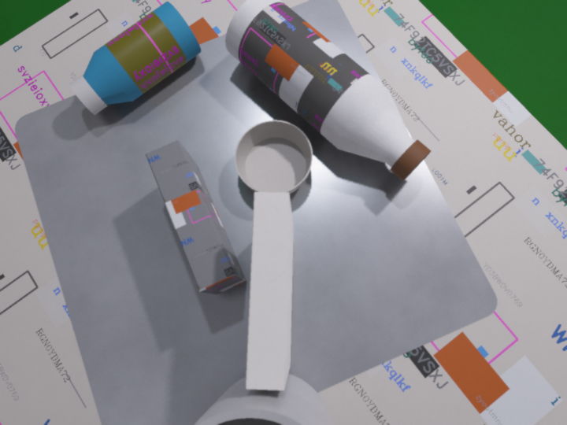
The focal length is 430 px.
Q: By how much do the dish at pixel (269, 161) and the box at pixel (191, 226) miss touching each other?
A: 2.9cm
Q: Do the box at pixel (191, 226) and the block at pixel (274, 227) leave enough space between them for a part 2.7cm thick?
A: no
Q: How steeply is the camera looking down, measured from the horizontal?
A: 77°
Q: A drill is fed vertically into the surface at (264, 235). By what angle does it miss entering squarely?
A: 0°
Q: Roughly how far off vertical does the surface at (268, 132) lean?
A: 14°
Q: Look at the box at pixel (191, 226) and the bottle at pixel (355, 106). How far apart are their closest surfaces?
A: 8.4cm
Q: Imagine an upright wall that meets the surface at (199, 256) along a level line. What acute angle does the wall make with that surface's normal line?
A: 0°
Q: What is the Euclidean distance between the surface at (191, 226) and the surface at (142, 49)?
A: 15.4cm
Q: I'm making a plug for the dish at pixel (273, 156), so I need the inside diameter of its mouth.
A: 5.9cm
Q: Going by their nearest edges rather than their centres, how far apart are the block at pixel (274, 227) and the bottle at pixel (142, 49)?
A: 15.2cm
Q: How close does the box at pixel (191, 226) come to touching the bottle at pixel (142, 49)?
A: 7.0cm
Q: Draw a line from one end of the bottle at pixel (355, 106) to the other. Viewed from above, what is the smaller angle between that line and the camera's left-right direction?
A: 45°
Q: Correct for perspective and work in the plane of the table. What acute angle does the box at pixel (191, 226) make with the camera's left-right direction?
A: 66°
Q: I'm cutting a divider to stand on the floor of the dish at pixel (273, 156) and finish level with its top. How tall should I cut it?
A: 2.3cm
